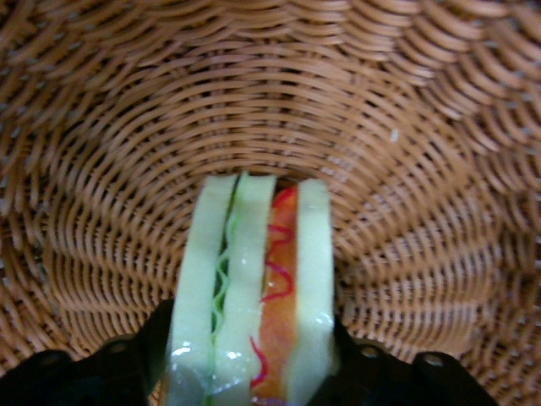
Tell which is farther away: the point at column 401, row 20 or the point at column 483, row 200.
point at column 483, row 200
Is the distance from the camera to the point at column 212, row 347 greater than the distance to the point at column 387, row 220?
No.
How far away from the viewer does the point at column 198, row 110 sit in centimeters? No need to be exact. Just the number.
12
